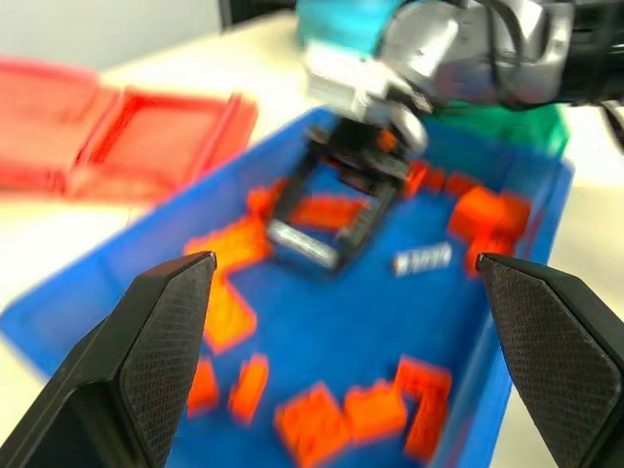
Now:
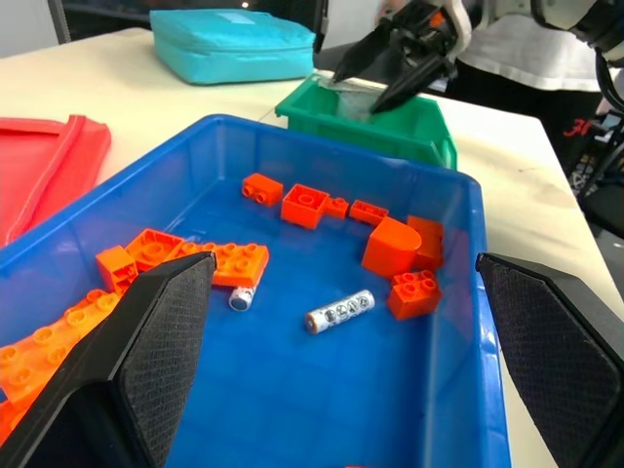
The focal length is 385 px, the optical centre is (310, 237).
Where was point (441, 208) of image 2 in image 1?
[533, 187]
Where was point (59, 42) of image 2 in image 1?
[223, 25]
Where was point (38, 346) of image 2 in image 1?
[211, 247]
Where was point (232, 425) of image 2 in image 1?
[326, 321]
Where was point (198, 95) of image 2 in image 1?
hidden
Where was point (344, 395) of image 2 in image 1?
[411, 318]
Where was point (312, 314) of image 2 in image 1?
[396, 257]
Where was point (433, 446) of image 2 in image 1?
[474, 363]
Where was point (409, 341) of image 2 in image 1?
[476, 292]
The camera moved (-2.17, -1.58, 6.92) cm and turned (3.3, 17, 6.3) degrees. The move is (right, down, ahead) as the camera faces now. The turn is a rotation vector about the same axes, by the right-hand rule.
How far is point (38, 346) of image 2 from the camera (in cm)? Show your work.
In image 1: (211, 247)
Lens distortion: small
Corrected for the turn = (211, 247) rotated by (-3.3, -17, -6.3) degrees = (78, 291)
Shift in y = 291 - 346 = -55 px
Pixels from centre = 291 - 237 = 54 px
Depth = (focal length · move down - pixels from centre · move ahead) / shift = (385 · (-1.58) - 54 · 6.92) / (-55) = (-608.3 - 373.68) / (-55) = -981.98 / (-55) = 17.9 cm
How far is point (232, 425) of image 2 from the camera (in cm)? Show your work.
In image 1: (326, 321)
Lens distortion: small
Corrected for the turn = (326, 321) rotated by (-3.3, -17, -6.3) degrees = (220, 352)
Shift in y = 352 - 425 = -73 px
Pixels from centre = 352 - 237 = 115 px
Depth = (focal length · move down - pixels from centre · move ahead) / shift = (385 · (-1.58) - 115 · 6.92) / (-73) = (-608.3 - 795.8) / (-73) = -1404.1 / (-73) = 19.2 cm
